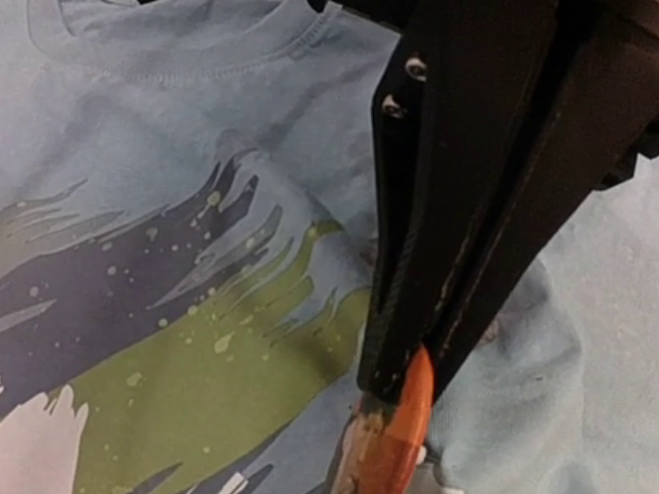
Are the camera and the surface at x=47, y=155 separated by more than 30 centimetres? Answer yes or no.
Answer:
no
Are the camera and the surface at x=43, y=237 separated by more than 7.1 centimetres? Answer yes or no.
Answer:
yes
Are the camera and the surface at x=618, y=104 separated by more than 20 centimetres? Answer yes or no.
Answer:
no
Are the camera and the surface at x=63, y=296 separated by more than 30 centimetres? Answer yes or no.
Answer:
no
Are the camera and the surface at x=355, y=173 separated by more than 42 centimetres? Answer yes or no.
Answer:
no
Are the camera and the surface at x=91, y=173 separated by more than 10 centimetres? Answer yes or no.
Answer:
yes
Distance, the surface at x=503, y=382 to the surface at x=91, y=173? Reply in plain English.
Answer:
The surface at x=503, y=382 and the surface at x=91, y=173 sit about 15.4 centimetres from each other.
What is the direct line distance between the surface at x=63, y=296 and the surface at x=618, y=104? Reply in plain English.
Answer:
The vector from the surface at x=63, y=296 to the surface at x=618, y=104 has a length of 15.6 centimetres.
